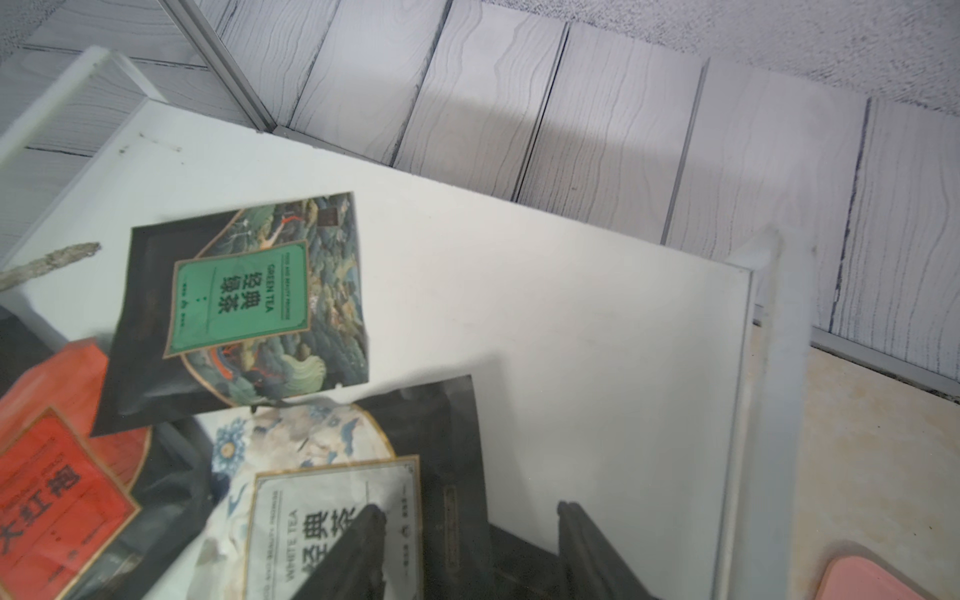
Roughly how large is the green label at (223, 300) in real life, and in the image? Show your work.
Actual size ~ 5.1 cm
Edge pixels: (172, 309), (307, 286)
Apparent size = sqrt((307 - 172)**2 + (309 - 286)**2) = 137 px
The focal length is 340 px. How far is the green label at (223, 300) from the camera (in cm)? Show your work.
Distance = focal length * actual size / apparent size = 340 * 5.1 / 137 = 12.7 cm
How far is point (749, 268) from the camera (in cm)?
12.2
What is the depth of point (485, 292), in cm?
12.7
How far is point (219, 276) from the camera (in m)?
0.130
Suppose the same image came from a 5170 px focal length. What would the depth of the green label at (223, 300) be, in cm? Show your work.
Distance = focal length * actual size / apparent size = 5170 * 5.1 / 137 = 192.5 cm
